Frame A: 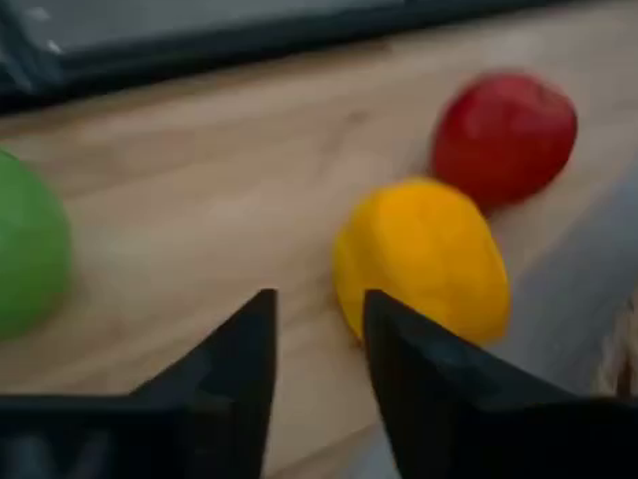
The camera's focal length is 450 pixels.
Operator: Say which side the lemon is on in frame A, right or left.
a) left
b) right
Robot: b
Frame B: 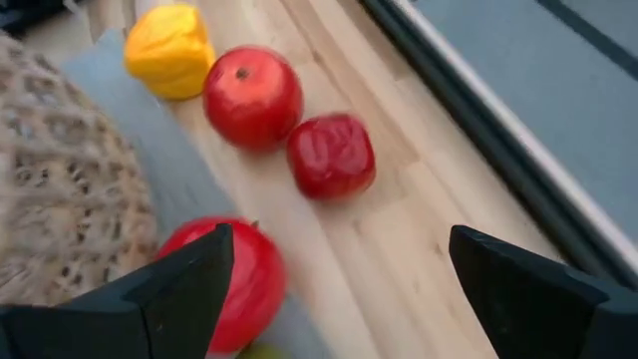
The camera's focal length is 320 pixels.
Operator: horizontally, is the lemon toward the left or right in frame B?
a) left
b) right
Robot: a
